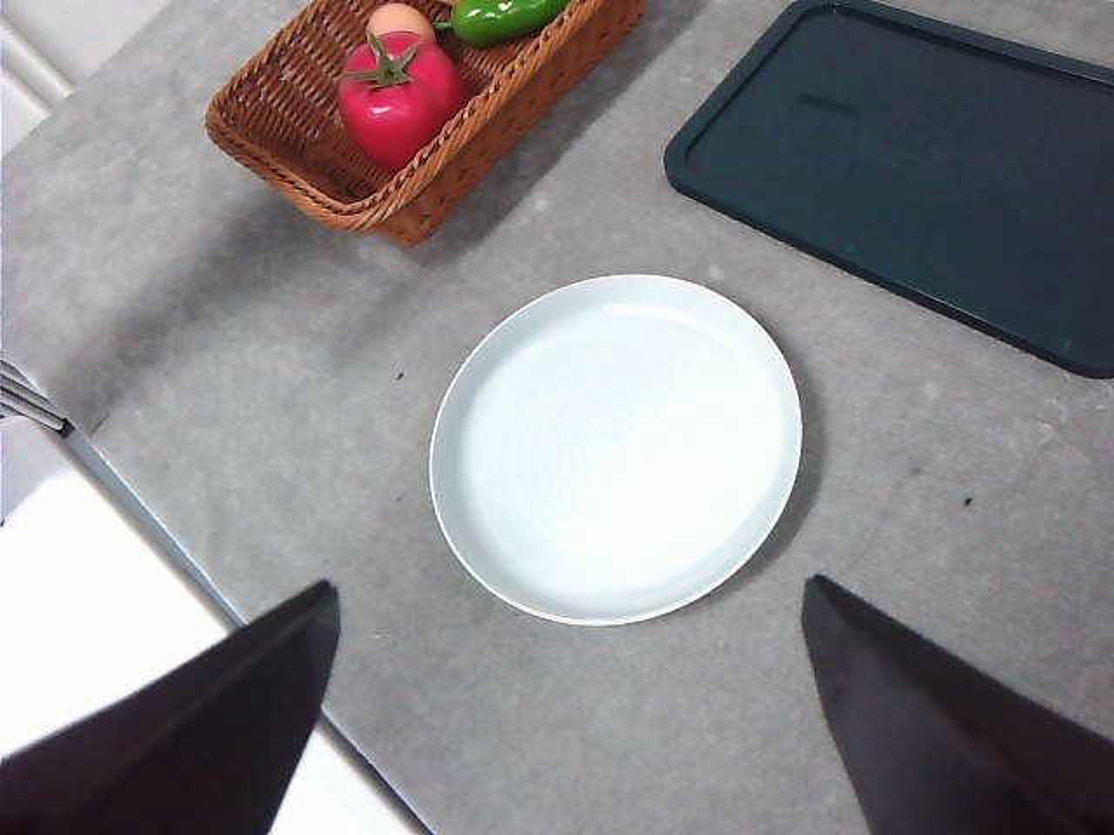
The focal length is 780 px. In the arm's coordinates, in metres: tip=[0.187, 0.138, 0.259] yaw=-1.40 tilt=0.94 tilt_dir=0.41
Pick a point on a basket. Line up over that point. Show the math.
Basket: at (436, 166)
Going straight down, the gripper lands at: (750, 773)
Gap right in the picture ~ -0.131 m
Gap up in the picture ~ 0.306 m
Picture right, in the arm's axes = (cos(yaw), sin(yaw)) = (cos(-1.40), sin(-1.40)) = (0.170, -0.985)
Picture up, in the arm's axes = (-sin(yaw), cos(yaw)) = (0.985, 0.170)
Move = gap right * picture right + gap up * picture up = -0.131 * (0.170, -0.985) + 0.306 * (0.985, 0.170) = (0.279, 0.181) m
Goal = tip + move = (0.187, 0.138) + (0.279, 0.181) = (0.466, 0.319) m
Length of the move = sqrt(0.279**2 + 0.181**2) = 0.333 m
Lined up already (within 0.02 m)? 0.333 >= 0.02, so no
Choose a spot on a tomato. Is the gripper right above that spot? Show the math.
Tomato: at (401, 96)
Going straight down, the gripper lands at: (750, 773)
Gap right in the picture ~ -0.155 m
Gap up in the picture ~ 0.365 m
Picture right, in the arm's axes = (cos(yaw), sin(yaw)) = (cos(-1.40), sin(-1.40)) = (0.170, -0.985)
Picture up, in the arm's axes = (-sin(yaw), cos(yaw)) = (0.985, 0.170)
Move = gap right * picture right + gap up * picture up = -0.155 * (0.170, -0.985) + 0.365 * (0.985, 0.170) = (0.333, 0.215) m
Goal = tip + move = (0.187, 0.138) + (0.333, 0.215) = (0.520, 0.353) m
Length of the move = sqrt(0.333**2 + 0.215**2) = 0.396 m
Lined up (within 0.02 m)? 0.396 >= 0.02, so no
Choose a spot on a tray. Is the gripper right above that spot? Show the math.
Tray: at (923, 166)
Going straight down, the gripper lands at: (750, 773)
Gap right in the picture ~ 0.123 m
Gap up in the picture ~ 0.286 m
Picture right, in the arm's axes = (cos(yaw), sin(yaw)) = (cos(-1.40), sin(-1.40)) = (0.170, -0.985)
Picture up, in the arm's axes = (-sin(yaw), cos(yaw)) = (0.985, 0.170)
Move = gap right * picture right + gap up * picture up = 0.123 * (0.170, -0.985) + 0.286 * (0.985, 0.170) = (0.303, -0.073) m
Goal = tip + move = (0.187, 0.138) + (0.303, -0.073) = (0.490, 0.065) m
Length of the move = sqrt(0.303**2 + (-0.073)**2) = 0.312 m
Lined up (within 0.02 m)? 0.312 >= 0.02, so no
